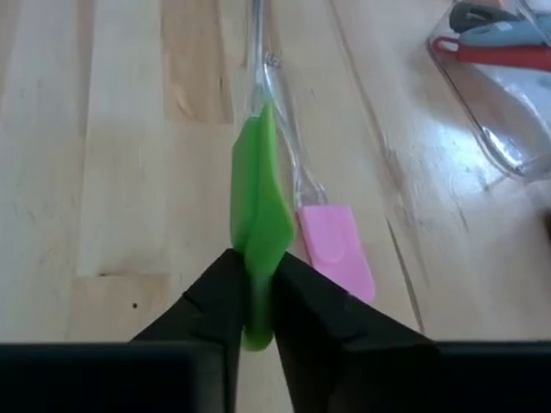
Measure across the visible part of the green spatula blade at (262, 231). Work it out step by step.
True size ≈ 6.2 cm
Edges: (262, 111), (262, 349)
Size in pixels = 349 − 111 = 238 px
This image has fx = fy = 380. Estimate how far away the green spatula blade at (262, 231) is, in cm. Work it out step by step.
Distance = focal length × true size / size in pixels = 380 × 6.2 / 238 = 9.9 cm
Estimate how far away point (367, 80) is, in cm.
27.9
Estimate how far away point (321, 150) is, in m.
0.240
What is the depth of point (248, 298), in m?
0.091
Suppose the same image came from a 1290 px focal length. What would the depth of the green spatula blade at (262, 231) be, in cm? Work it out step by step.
Distance = focal length × true size / size in pixels = 1290 × 6.2 / 238 = 33.6 cm
